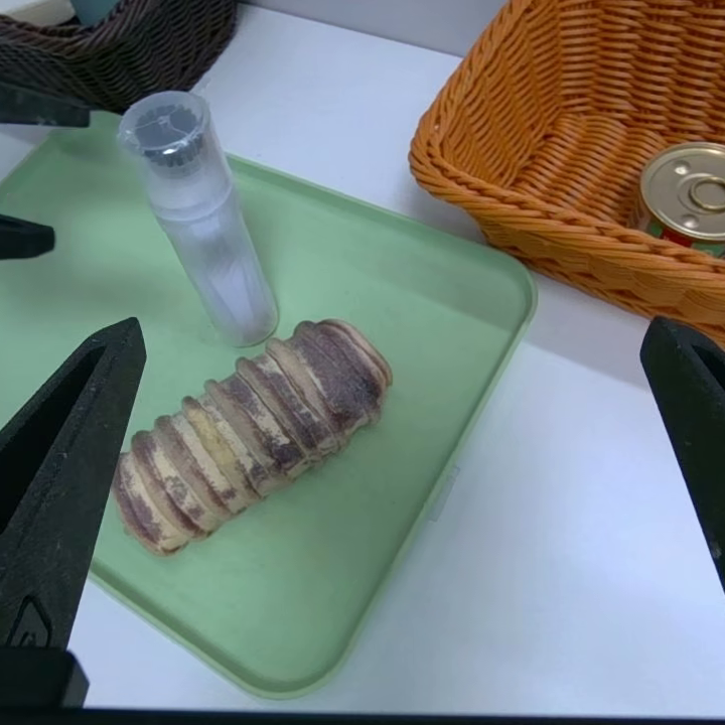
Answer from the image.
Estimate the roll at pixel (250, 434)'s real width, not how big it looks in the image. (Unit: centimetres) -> around 6.3 cm
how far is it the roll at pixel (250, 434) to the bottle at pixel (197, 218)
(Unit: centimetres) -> around 10.3 cm
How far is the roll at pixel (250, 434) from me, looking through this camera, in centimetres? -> around 31.3 cm
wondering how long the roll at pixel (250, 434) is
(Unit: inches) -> around 5.9 in
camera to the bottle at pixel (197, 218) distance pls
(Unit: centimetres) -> around 28.9 cm
